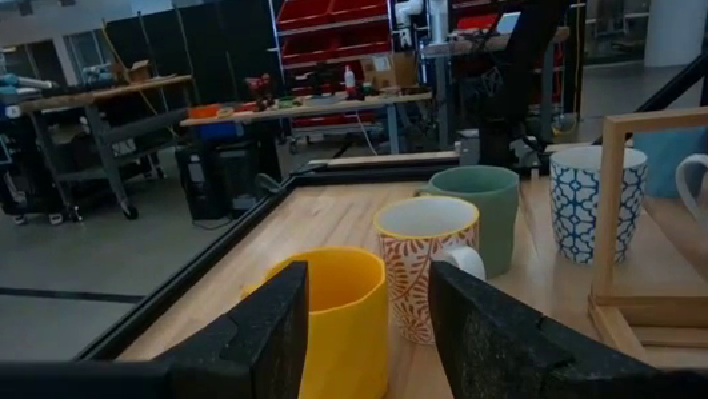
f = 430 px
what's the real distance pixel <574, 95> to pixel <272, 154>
271cm
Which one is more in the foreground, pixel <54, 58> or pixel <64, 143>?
pixel <64, 143>
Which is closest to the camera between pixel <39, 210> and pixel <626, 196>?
pixel <626, 196>
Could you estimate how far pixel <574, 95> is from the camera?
391cm
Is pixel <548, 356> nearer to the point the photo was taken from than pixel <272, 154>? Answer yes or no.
yes
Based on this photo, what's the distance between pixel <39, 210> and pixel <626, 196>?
509cm
